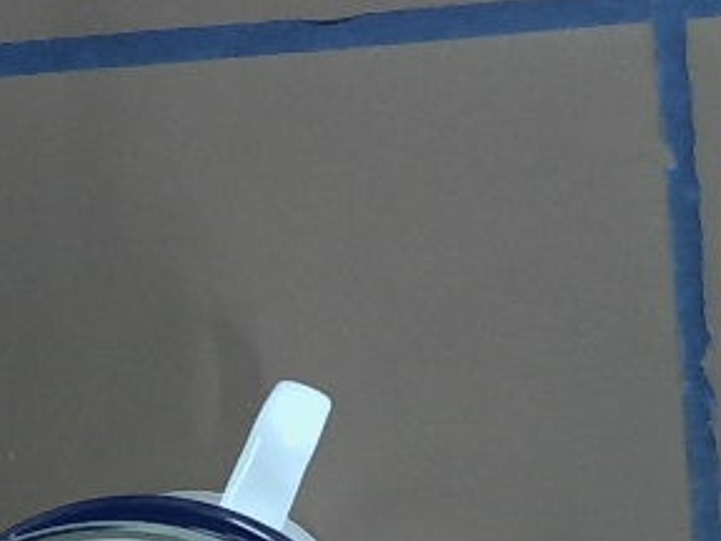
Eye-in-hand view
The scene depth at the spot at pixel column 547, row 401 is 33.1 cm.
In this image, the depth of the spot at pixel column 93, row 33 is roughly 33.9 cm.
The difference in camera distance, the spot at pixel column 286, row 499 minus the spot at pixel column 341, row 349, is -7.3 cm.
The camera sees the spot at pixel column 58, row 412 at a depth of 32.8 cm.
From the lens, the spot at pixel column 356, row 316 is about 33.3 cm away.
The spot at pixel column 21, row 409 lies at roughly 32.8 cm from the camera.
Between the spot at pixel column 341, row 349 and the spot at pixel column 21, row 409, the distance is 9.3 cm.
